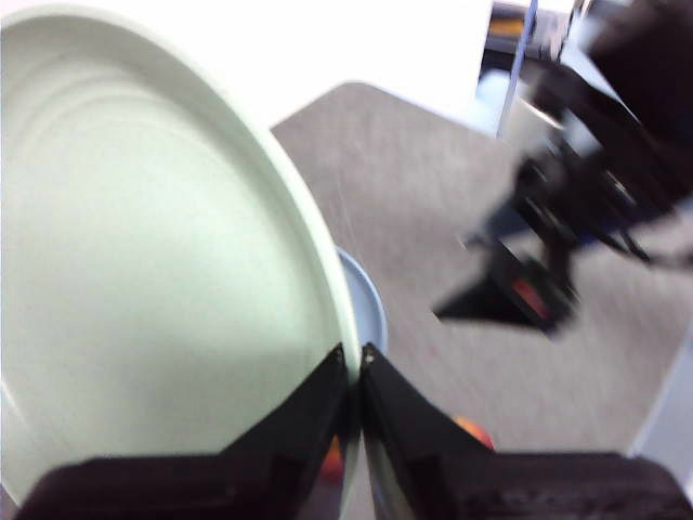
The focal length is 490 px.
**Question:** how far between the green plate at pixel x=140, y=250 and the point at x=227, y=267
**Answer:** Roughly 33 mm

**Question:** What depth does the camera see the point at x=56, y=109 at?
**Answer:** Roughly 156 mm

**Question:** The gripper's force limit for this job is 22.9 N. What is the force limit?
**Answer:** 22.9 N

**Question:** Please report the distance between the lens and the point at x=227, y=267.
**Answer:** Roughly 154 mm

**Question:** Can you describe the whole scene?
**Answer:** A dark gripper at the bottom of the view is at the rim of a pale green plate that fills much of the left side. Behind it is a grey-brown surface with a light blue round item and small red and orange objects. Another dark robotic arm reaches in from the right, looking blurry.

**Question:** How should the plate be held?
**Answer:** Firmly by its rim, without squeezing too hard.

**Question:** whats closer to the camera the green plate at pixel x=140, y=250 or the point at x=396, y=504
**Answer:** The point at x=396, y=504

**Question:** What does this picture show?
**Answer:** A wrist-camera view of a gripper at the edge of a pale green plate above a grey-brown surface, with another dark robotic arm on the right.

